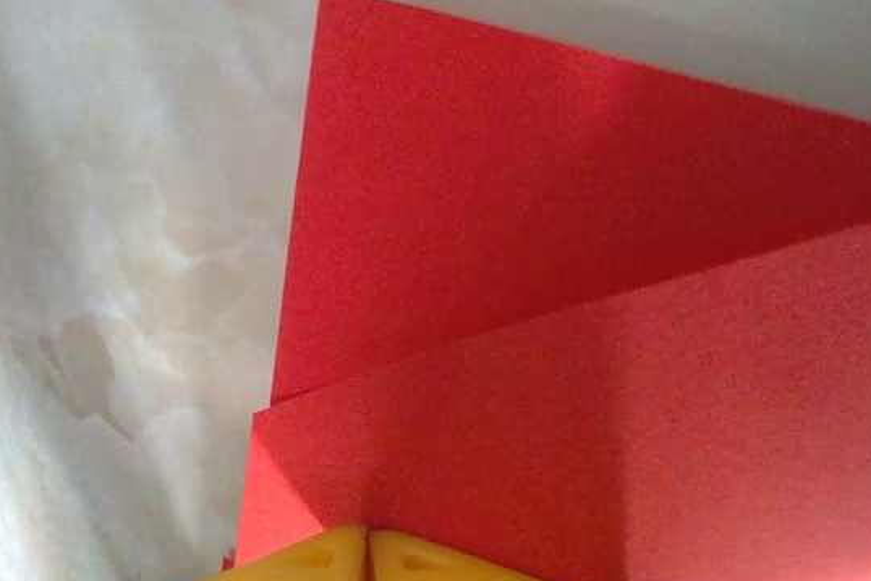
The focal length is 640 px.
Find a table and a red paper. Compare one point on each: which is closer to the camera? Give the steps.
Table: at (68, 182), depth ~ 13.2 cm
Red paper: at (585, 327), depth ~ 6.3 cm
Depths: 6.3 < 13.2
Closer to the camera: red paper
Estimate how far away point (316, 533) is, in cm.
9.1
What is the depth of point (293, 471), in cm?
9.3
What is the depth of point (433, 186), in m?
0.070
